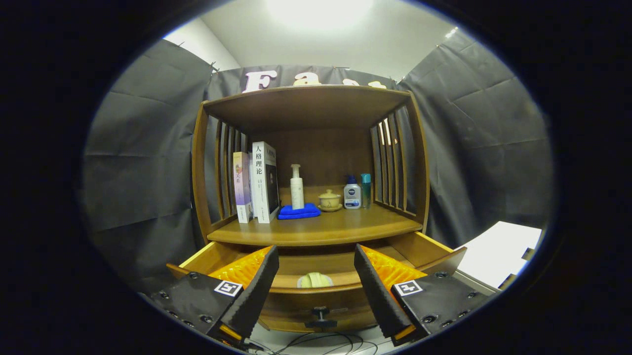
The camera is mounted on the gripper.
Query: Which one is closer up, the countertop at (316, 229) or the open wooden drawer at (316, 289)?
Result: open wooden drawer
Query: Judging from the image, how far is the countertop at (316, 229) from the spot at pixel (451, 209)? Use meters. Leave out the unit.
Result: 0.923
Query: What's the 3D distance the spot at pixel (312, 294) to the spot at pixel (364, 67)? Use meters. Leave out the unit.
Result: 1.923
